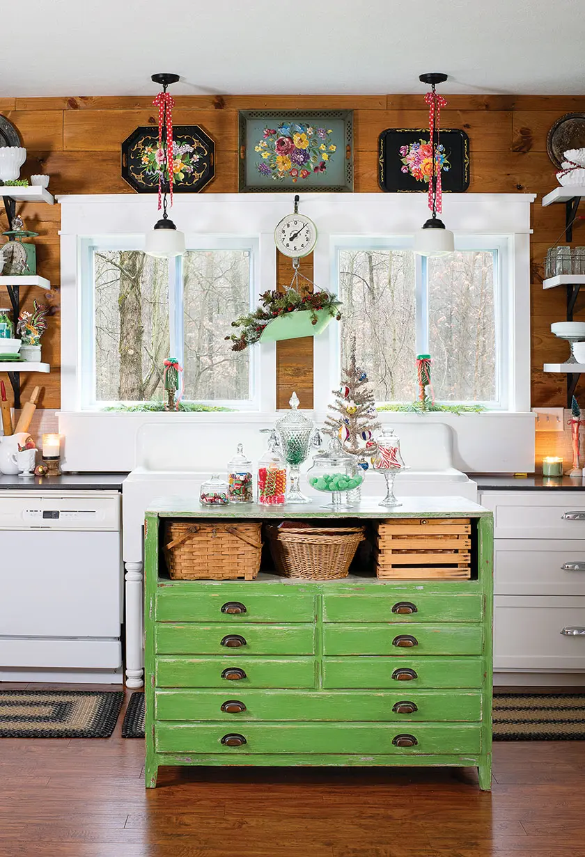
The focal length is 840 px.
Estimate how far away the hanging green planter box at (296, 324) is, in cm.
426.2
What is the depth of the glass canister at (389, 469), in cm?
298.6
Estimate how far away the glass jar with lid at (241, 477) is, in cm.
293.9
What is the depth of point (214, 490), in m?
2.867
